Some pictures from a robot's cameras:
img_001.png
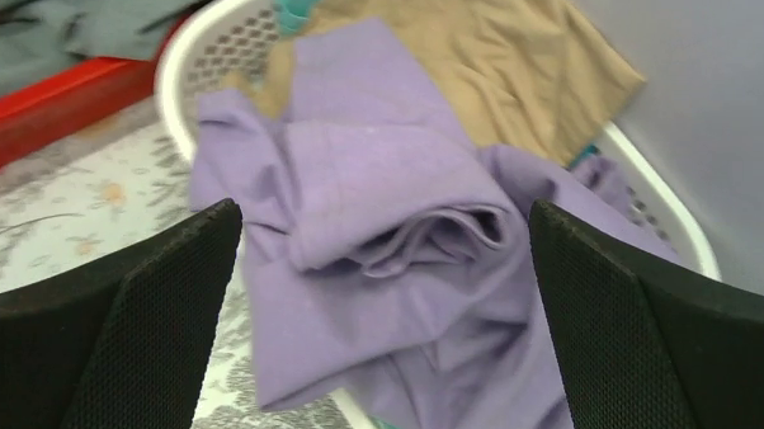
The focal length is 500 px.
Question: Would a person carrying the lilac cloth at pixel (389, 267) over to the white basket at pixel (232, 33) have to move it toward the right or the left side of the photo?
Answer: left

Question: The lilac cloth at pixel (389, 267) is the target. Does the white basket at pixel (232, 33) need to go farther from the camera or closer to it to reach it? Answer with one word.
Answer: closer

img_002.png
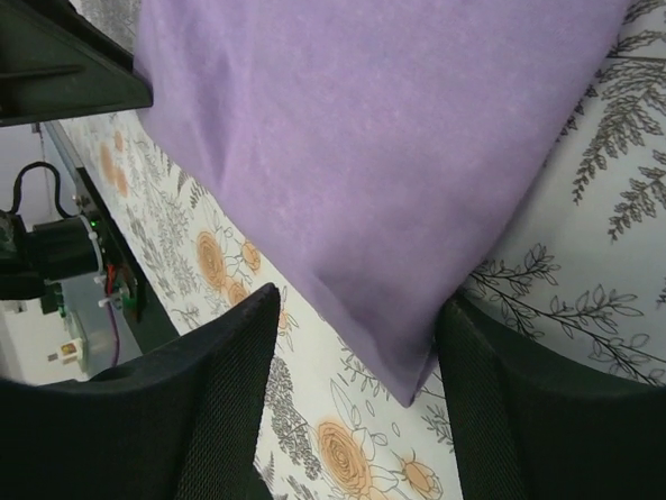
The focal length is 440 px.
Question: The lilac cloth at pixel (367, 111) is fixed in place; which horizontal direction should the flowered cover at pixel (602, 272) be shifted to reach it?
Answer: left

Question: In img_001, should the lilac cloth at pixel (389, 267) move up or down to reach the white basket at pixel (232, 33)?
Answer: up

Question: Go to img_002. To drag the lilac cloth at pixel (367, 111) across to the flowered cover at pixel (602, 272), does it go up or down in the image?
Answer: down

